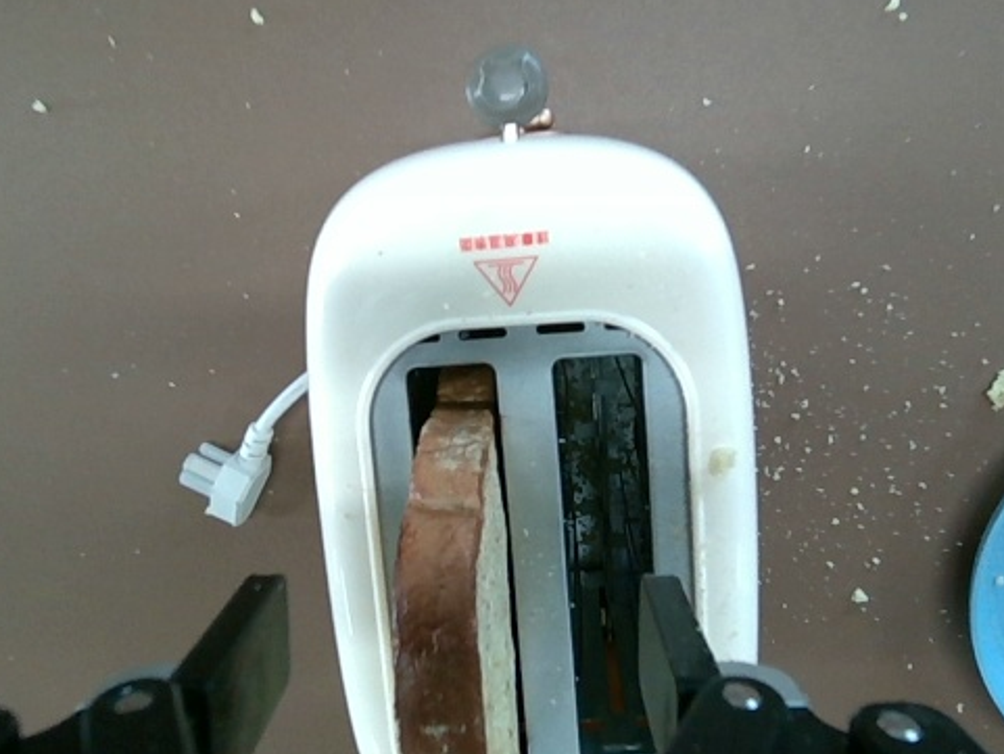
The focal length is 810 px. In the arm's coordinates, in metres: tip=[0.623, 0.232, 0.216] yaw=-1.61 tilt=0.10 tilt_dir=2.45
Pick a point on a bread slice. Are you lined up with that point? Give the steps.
Bread slice: pixel (453, 600)
Where the gripper would land: (466, 597)
Gap right in the image ≈ -0.002 m
Gap up in the image ≈ 0.000 m
Image right, in the arm's axes = (cos(yaw), sin(yaw)) = (cos(-1.61), sin(-1.61)) = (-0.039, -0.999)
Image up, in the arm's axes = (-sin(yaw), cos(yaw)) = (0.999, -0.039)
Move = gap right · image right + gap up · image up = -0.002 · (-0.039, -0.999) + 0.000 · (0.999, -0.039) = (0.000, 0.002) m
Target = tip + move = (0.623, 0.232) + (0.000, 0.002) = (0.623, 0.234) m
Length of the move = √(0.000² + 0.002²) = 0.002 m
Lined up (within 0.02 m)? 0.002 < 0.02, so yes
